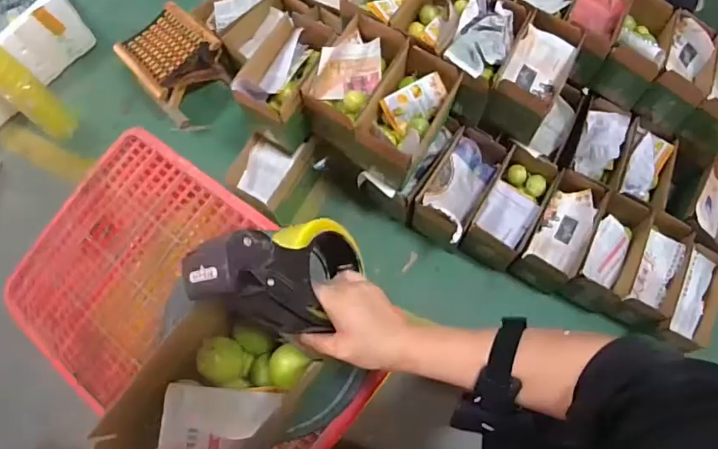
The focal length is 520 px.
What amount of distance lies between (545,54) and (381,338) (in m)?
0.914

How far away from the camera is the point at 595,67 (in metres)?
1.199

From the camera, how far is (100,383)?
2.280ft

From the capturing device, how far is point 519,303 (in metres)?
1.386

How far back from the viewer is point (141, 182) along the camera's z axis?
0.791 metres

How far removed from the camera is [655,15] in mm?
1097

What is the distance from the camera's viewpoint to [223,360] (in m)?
0.559

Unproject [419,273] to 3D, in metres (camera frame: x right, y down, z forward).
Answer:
(0.170, 0.138, 1.450)

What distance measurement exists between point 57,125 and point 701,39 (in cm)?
196.1

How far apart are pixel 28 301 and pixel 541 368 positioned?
77.2 cm

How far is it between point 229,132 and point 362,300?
125.1cm

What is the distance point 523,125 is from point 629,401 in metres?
0.991

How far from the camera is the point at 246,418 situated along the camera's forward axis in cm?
53.0

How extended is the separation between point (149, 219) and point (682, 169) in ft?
4.814

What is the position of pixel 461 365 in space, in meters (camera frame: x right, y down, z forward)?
(0.085, 0.116, 0.409)

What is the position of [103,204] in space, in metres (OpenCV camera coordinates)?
(-0.418, -0.026, 0.781)

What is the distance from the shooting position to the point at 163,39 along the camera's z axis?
137.1 cm

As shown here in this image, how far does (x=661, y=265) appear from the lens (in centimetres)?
115.8
